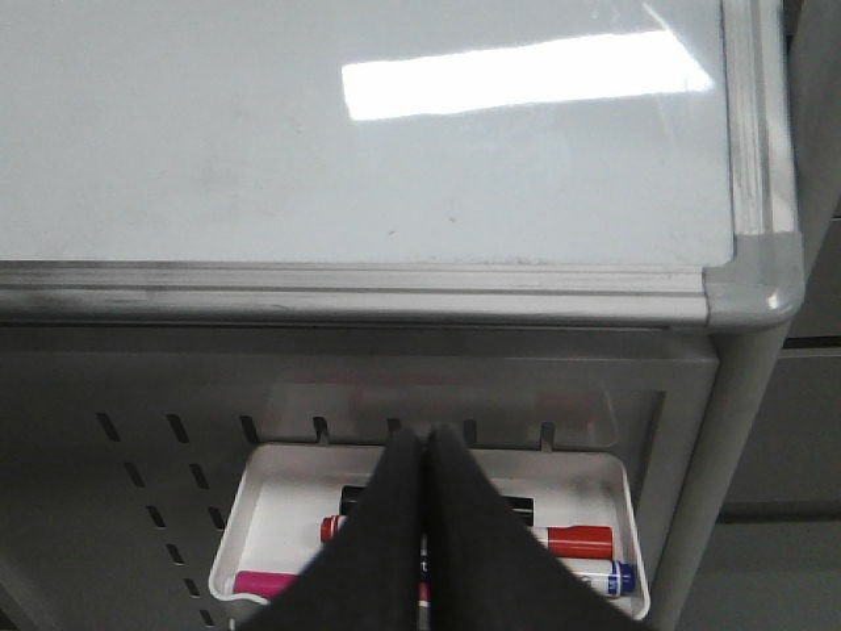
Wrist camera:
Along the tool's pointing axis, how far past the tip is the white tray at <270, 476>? About 204mm along the axis.
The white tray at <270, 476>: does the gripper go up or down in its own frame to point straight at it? Move down.
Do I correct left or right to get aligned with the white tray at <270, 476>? Left.
